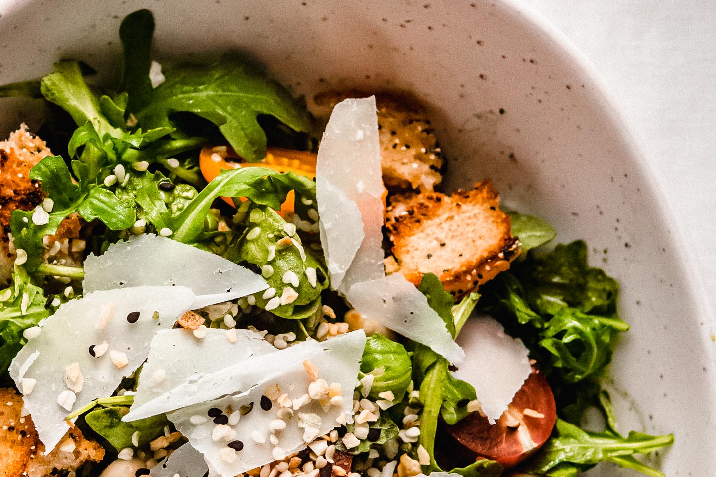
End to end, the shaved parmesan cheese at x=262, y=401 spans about 4.2 cm.
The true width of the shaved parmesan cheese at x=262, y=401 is 2.4 cm.
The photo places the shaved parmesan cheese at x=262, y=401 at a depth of 34.3 cm.
